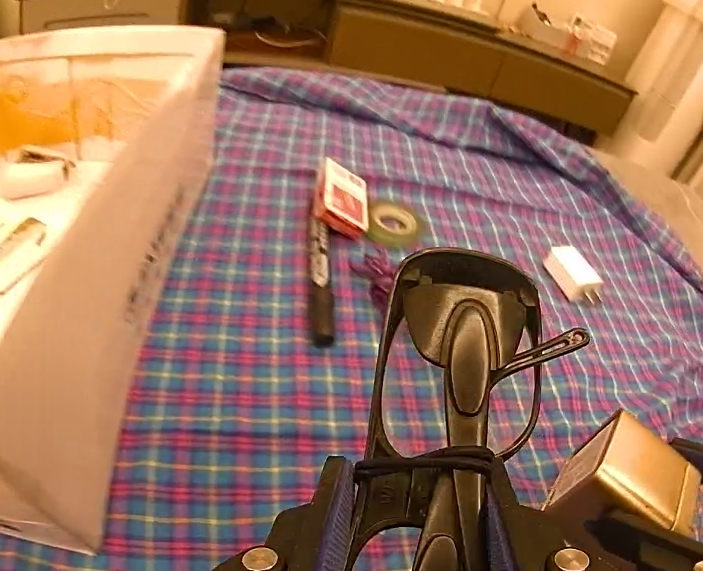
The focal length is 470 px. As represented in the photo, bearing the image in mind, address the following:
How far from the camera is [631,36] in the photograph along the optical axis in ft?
5.343

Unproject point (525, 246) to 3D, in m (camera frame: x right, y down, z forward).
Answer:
(0.160, -0.039, 0.411)

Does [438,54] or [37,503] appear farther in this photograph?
[438,54]

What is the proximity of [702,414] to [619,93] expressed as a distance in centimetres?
171.8

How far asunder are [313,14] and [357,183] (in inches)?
55.53

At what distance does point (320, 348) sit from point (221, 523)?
124mm

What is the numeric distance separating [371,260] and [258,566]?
28.9 centimetres

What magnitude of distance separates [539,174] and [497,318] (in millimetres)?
433

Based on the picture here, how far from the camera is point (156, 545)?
0.185 metres

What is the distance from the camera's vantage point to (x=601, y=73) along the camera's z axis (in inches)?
60.10

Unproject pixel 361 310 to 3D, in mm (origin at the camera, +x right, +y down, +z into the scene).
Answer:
(7, 17, 317)

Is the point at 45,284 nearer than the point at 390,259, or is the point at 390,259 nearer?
the point at 45,284

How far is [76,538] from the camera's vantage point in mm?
158

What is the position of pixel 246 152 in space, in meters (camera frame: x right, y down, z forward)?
(-0.103, -0.129, 0.431)

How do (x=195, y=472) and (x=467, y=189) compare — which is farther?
(x=467, y=189)

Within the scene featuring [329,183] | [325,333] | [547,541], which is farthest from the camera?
[329,183]

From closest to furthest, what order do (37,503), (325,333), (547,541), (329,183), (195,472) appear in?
1. (547,541)
2. (37,503)
3. (195,472)
4. (325,333)
5. (329,183)

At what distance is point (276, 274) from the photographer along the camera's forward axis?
32.8cm

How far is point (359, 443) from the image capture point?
0.246m

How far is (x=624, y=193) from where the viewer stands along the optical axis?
466mm

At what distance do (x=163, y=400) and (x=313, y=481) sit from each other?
3.78 inches

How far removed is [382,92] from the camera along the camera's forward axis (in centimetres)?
53.1

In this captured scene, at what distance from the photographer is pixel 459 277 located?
0.494 ft
